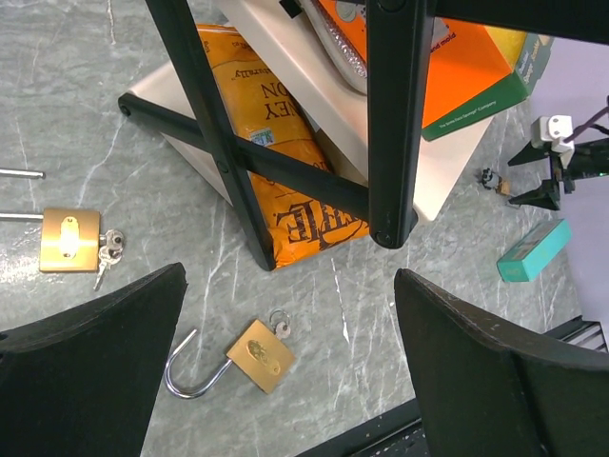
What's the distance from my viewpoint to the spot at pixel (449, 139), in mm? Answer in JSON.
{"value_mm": 277}
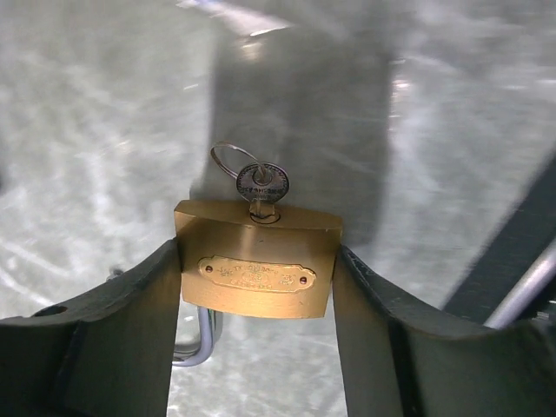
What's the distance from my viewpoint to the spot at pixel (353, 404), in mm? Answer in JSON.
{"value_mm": 106}
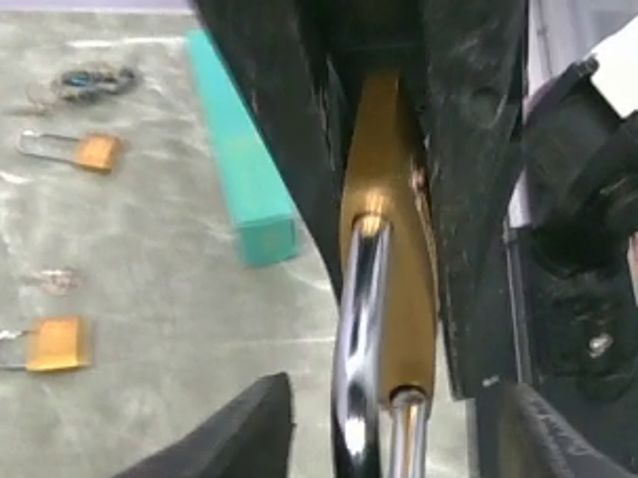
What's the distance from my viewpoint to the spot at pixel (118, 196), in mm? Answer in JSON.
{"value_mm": 618}
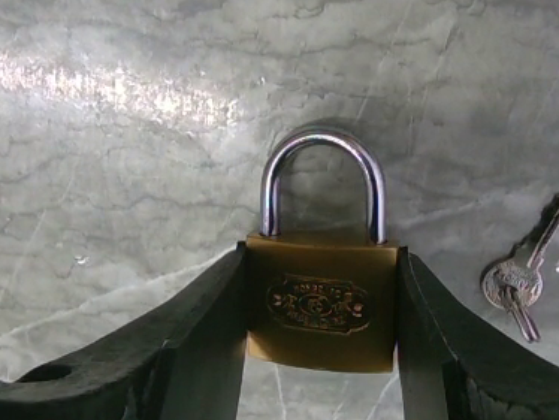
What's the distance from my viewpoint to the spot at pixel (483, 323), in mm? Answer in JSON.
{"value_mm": 93}
